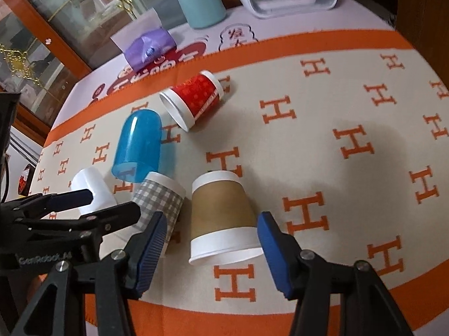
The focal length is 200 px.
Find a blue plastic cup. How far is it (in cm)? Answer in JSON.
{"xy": [137, 157], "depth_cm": 24.8}
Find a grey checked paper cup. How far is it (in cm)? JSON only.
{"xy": [159, 192], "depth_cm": 21.4}
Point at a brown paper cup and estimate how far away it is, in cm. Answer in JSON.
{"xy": [223, 216], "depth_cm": 16.9}
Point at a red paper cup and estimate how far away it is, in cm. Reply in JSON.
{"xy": [188, 100], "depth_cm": 26.2}
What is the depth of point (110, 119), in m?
0.419
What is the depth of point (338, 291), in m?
0.062
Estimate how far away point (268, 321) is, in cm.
15.8
